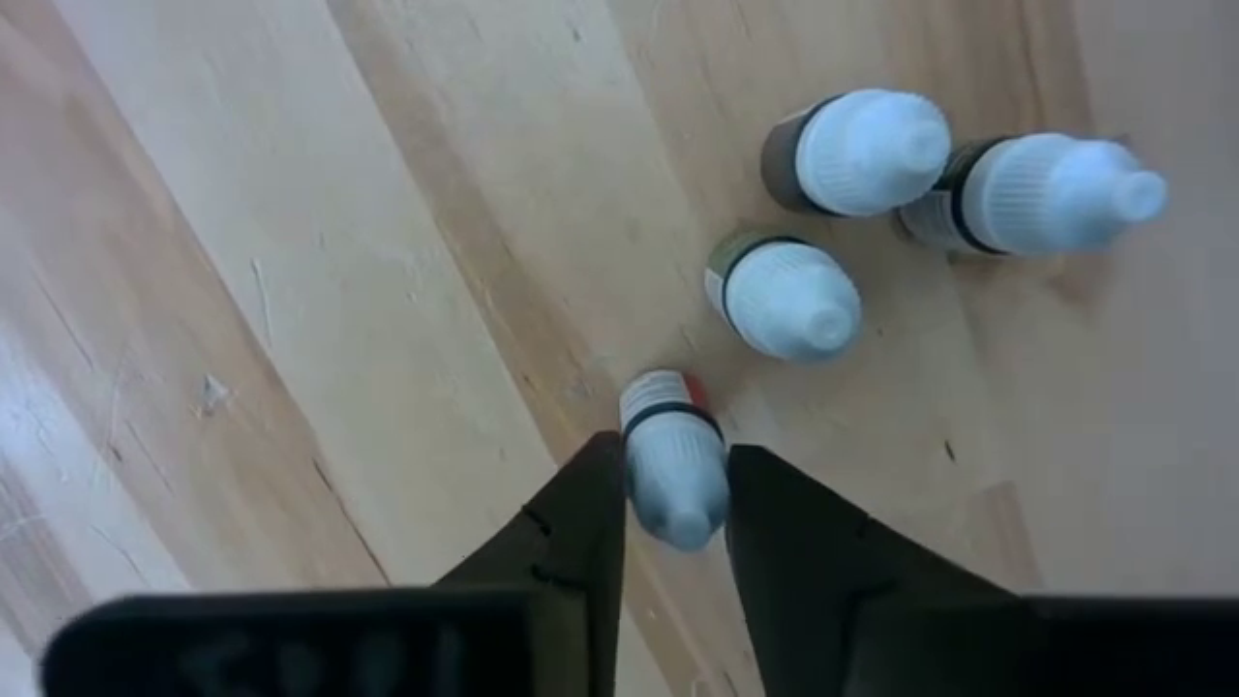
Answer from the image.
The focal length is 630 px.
gripper aperture needed for the white cap at [876, 138], in centimetres? Leave out the unit.
=> 1.6
Find the distance between the white cap at [876, 138] and the small bottle at [1038, 194]. Report lengths in centimetres. Leave out the unit.
=> 2.5
